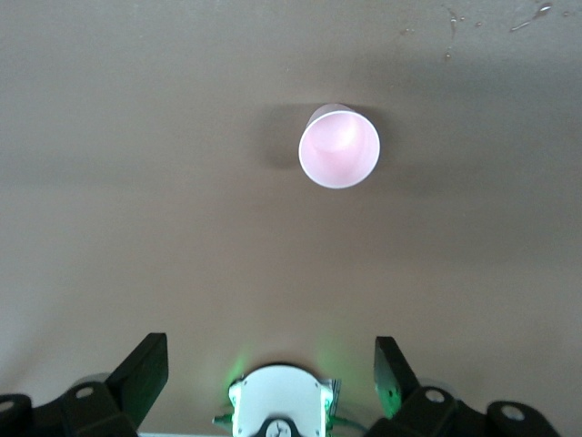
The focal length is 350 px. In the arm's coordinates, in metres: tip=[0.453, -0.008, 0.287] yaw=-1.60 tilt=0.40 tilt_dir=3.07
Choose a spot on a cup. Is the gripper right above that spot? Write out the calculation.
Cup: pixel (340, 140)
Where the gripper would land: (288, 159)
Offset right in the image ≈ 0.060 m
Offset up in the image ≈ 0.026 m
Image right, in the arm's axes = (cos(yaw), sin(yaw)) = (cos(-1.60), sin(-1.60)) = (-0.029, -1.000)
Image up, in the arm's axes = (-sin(yaw), cos(yaw)) = (1.000, -0.029)
Move = offset right · image right + offset up · image up = 0.060 · (-0.029, -1.000) + 0.026 · (1.000, -0.029) = (0.024, -0.061) m
New position = tip + move = (0.453, -0.008) + (0.024, -0.061) = (0.477, -0.069) m
Length of the move = √(0.024² + (-0.061)²) = 0.066 m
Lined up (within 0.02 m)? 0.066 ≥ 0.02, so no
